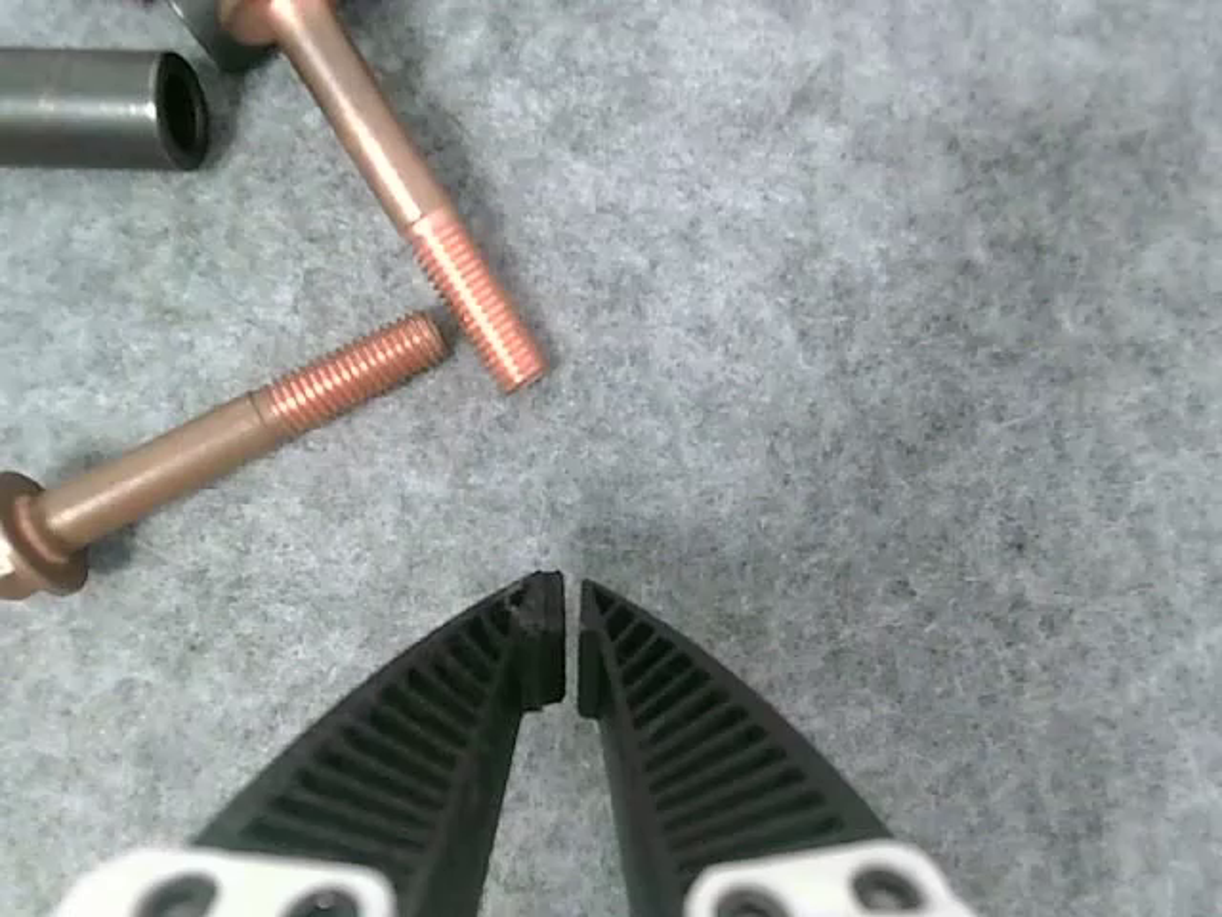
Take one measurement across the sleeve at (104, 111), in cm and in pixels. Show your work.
Real size ≈ 1.8 cm
Edges: (104, 169), (106, 51)
Size in pixels = sqrt((106 - 104)^2 + (169 - 51)^2) = 118 px
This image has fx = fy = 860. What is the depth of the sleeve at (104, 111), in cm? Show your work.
Distance from the camera = focal length * real size / size in pixels = 860 * 1.8 / 118 = 13.1 cm
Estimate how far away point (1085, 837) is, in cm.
13.7
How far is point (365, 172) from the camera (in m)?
0.135
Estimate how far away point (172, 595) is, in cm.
13.8
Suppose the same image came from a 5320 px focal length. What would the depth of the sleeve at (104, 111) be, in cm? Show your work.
Distance from the camera = focal length * real size / size in pixels = 5320 * 1.8 / 118 = 81.2 cm
